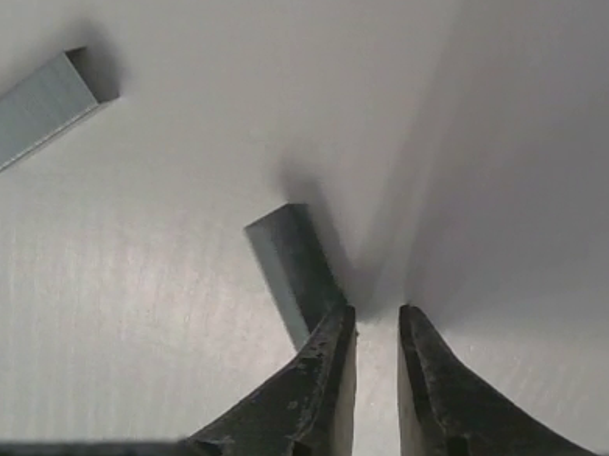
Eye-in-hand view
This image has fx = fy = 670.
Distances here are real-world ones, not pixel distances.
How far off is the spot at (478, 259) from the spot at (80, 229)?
9.3 centimeters
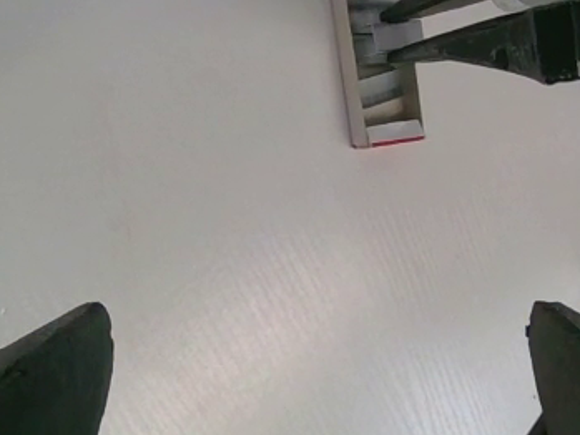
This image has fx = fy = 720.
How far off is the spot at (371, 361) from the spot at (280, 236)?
7.6 centimeters
